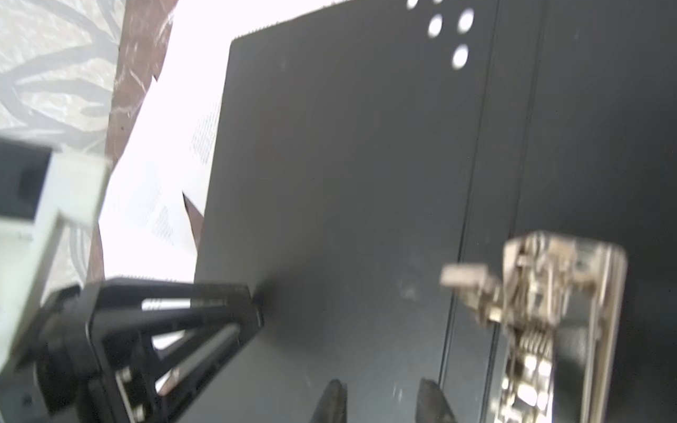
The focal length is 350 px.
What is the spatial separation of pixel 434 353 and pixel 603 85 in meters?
0.112

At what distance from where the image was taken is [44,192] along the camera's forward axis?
0.174m

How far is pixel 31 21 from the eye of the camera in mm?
572

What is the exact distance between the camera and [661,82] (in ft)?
0.313

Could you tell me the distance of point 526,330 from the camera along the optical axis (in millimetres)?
118

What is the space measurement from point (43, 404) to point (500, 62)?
8.58 inches

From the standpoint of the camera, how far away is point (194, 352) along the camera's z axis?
22.5cm

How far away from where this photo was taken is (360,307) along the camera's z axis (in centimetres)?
17.9

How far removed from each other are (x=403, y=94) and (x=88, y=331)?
0.173 metres

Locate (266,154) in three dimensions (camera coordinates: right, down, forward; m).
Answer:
(-0.048, -0.037, 0.250)

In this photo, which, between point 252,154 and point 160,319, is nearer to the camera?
point 160,319

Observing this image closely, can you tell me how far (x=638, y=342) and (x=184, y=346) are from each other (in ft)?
0.709

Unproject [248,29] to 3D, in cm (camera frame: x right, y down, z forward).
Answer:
(-7.0, -13.5, 28.6)

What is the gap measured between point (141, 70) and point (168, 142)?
0.160 metres

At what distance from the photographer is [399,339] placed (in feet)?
0.525

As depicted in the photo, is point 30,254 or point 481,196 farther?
point 30,254

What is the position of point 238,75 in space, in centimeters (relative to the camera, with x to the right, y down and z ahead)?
(-7.8, -10.3, 29.1)

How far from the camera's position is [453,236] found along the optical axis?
0.144 m

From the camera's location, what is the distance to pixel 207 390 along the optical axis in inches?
11.15

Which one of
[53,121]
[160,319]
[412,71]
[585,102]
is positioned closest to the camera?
[585,102]

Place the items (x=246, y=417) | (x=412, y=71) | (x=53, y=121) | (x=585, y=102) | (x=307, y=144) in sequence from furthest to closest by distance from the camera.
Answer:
(x=53, y=121) → (x=246, y=417) → (x=307, y=144) → (x=412, y=71) → (x=585, y=102)

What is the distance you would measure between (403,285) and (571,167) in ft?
0.269

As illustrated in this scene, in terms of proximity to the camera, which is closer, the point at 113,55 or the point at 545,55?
the point at 545,55
